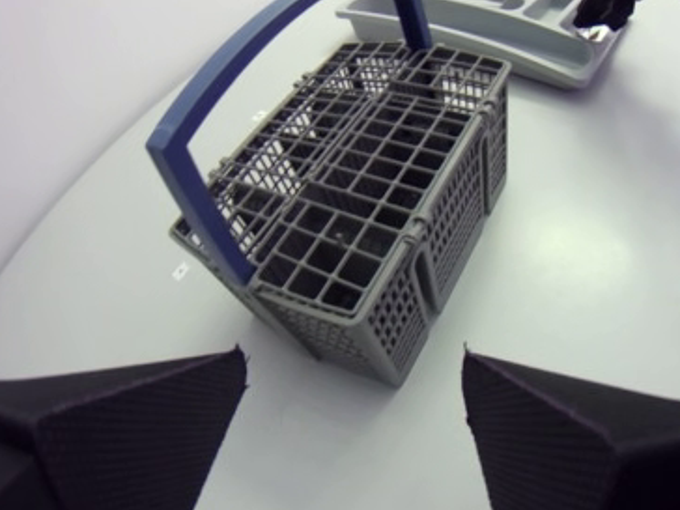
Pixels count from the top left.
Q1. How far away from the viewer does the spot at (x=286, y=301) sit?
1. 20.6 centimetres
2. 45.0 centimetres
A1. 1. 20.6 centimetres

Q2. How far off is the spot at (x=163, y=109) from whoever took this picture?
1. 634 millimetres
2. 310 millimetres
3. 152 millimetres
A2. 1. 634 millimetres

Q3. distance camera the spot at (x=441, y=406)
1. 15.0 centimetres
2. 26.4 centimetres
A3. 2. 26.4 centimetres

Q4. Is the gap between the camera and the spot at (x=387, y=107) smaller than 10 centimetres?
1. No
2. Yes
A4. 1. No

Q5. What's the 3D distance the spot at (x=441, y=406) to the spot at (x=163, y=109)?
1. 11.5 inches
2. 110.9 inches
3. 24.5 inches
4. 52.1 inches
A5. 3. 24.5 inches

